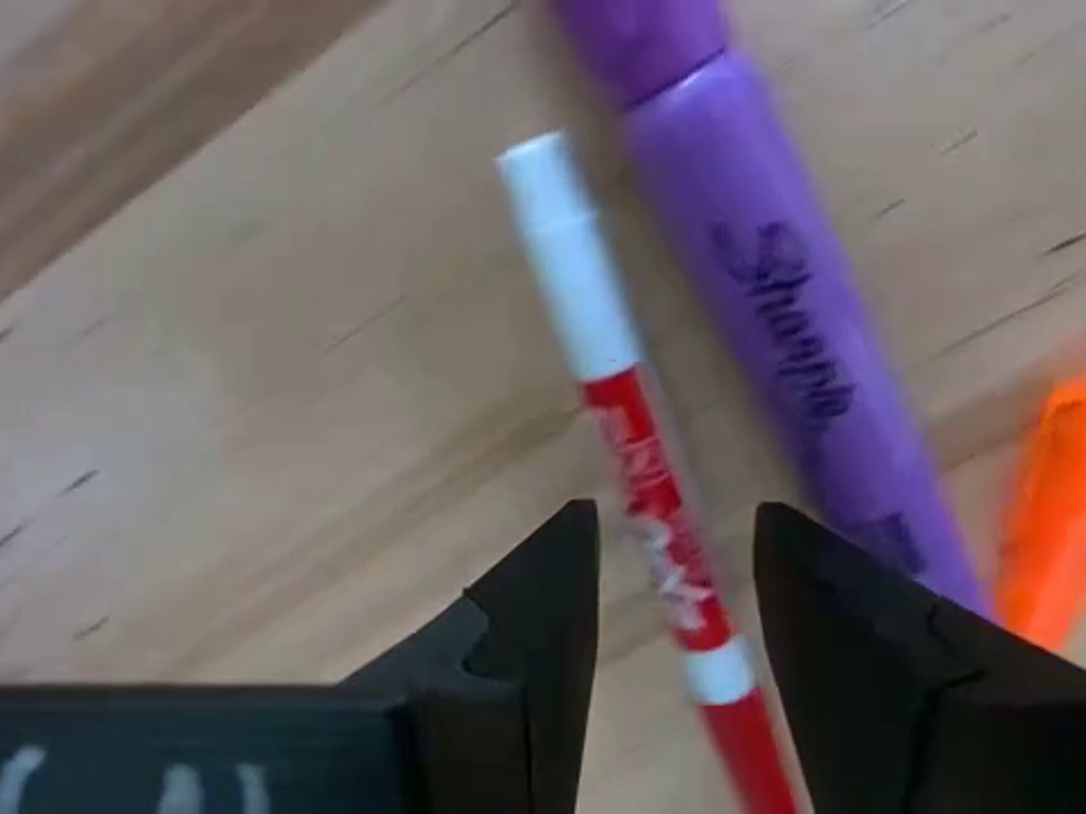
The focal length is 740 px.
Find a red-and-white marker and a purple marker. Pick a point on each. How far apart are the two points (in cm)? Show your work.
Red-and-white marker: pixel (562, 238), depth ≈ 8.9 cm
Purple marker: pixel (722, 177), depth ≈ 8.5 cm
Difference in the image plane ≈ 2.0 cm
Depth difference = 8.9 − 8.5 = 0.4 cm
Total distance = √(difference in the image plane² + depth difference²) = √(2.0² + 0.4²) = 2.0 cm
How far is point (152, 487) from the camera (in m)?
0.105
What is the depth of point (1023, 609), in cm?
12.0
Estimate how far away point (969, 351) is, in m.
0.111
